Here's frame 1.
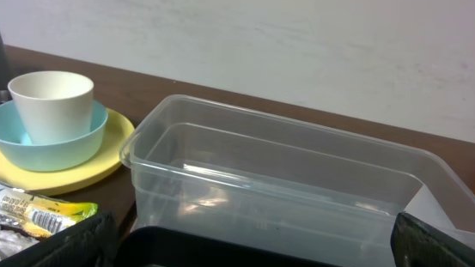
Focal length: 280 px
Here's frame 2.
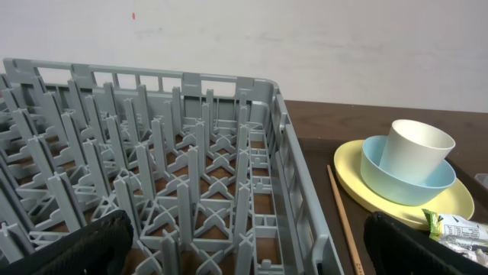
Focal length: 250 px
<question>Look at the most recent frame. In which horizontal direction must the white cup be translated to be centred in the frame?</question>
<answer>left</answer>
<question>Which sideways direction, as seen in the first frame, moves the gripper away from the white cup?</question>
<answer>right</answer>
